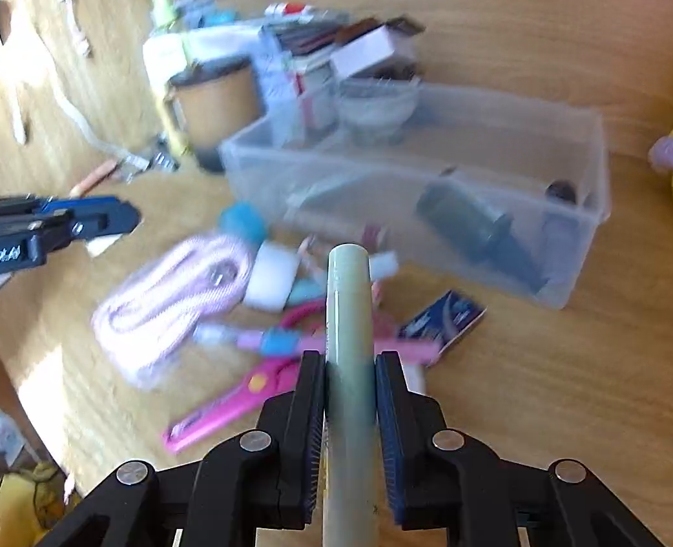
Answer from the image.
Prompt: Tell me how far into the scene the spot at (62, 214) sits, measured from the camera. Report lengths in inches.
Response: 6.5 inches

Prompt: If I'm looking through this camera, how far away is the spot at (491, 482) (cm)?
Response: 6.4 centimeters

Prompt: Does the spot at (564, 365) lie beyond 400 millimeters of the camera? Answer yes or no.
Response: no

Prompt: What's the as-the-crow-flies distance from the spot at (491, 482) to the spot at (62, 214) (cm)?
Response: 20.6 centimeters

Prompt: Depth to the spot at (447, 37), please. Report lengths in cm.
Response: 37.5 centimeters

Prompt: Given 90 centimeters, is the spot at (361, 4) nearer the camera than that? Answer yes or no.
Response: yes

